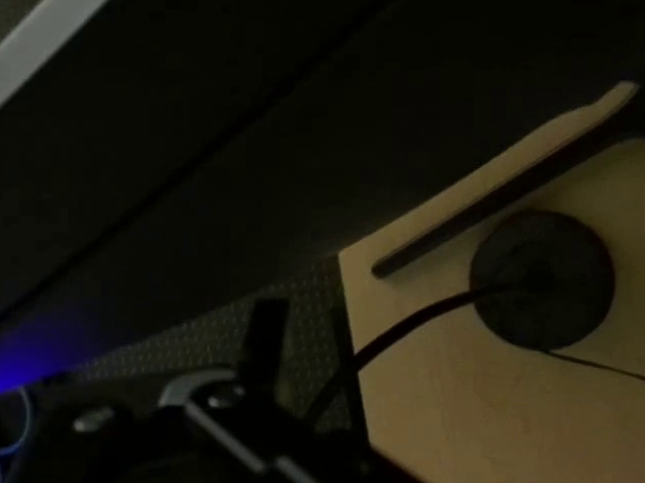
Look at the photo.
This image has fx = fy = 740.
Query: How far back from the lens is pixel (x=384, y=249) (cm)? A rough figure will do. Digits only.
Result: 70
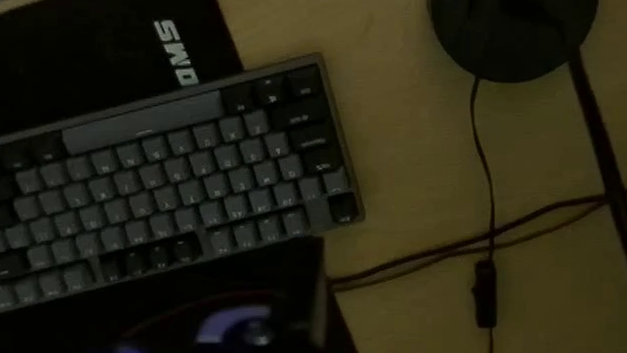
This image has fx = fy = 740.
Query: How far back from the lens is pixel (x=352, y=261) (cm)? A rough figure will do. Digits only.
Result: 62
